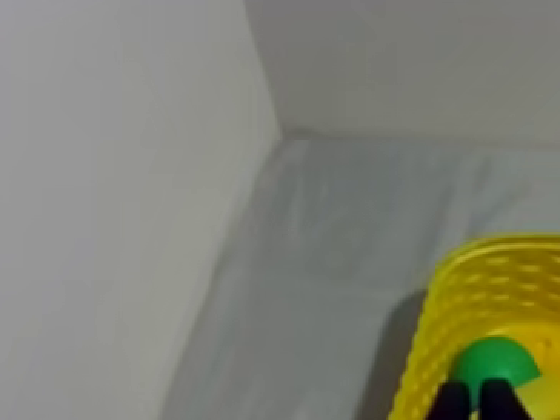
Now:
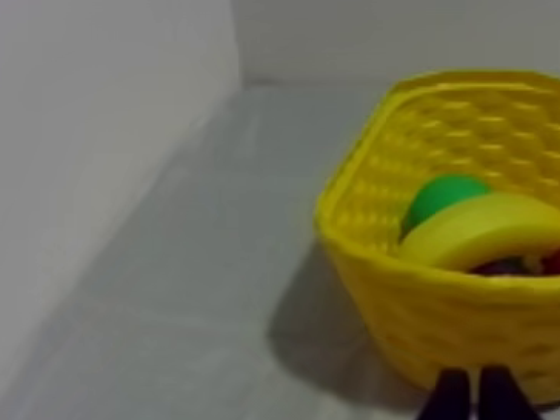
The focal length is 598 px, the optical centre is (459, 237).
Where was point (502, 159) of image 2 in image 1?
[539, 294]
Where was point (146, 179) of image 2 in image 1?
[207, 283]
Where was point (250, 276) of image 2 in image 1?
[326, 409]
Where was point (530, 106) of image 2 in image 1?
out of view
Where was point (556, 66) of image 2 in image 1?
out of view
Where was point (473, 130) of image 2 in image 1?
[514, 274]
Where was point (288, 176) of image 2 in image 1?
[342, 280]
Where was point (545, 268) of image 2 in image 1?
out of view
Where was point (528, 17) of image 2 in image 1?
out of view
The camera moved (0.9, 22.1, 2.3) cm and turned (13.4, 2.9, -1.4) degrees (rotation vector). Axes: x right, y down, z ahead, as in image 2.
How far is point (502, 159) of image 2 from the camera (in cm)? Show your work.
Same point in image 1: (539, 294)
Lens distortion: small
Without the rotation = (539, 294) rotated by (-13.4, -2.9, 1.4) degrees = (508, 442)
Shift in y = 442 - 159 = 283 px
Pixels from centre = 442 - 237 = 205 px
Depth = (focal length * move down - pixels from centre * move ahead) / shift = (598 * 22.1 - 205 * 2.3) / 283 = (13215.8 - 471.5) / 283 = 12744.3 / 283 = 45.0 cm
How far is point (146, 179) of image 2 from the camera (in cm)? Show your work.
Same point in image 1: (207, 283)
Lens distortion: too large to triangulate
Estimated depth: about 49.9 cm
